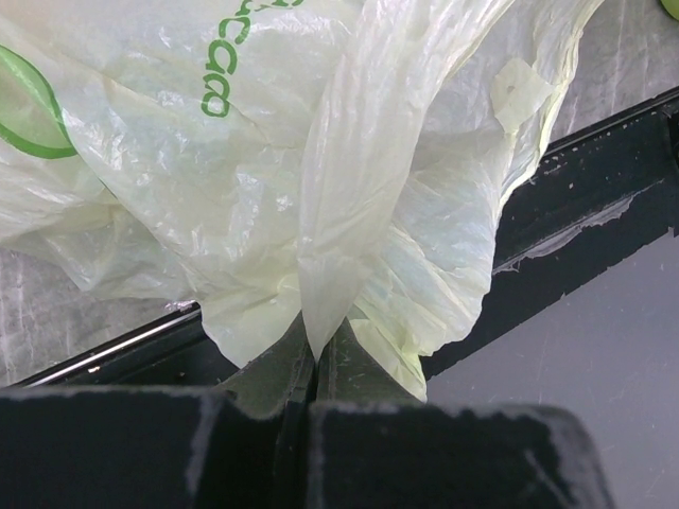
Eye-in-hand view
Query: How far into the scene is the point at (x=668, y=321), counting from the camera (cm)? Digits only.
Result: 44.8
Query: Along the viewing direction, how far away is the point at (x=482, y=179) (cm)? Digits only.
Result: 17.8
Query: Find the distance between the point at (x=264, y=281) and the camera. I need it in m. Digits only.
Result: 0.176
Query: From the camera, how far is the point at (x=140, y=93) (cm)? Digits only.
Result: 17.3
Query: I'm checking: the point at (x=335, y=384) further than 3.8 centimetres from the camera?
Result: Yes.
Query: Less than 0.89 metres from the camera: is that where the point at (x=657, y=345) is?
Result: Yes.
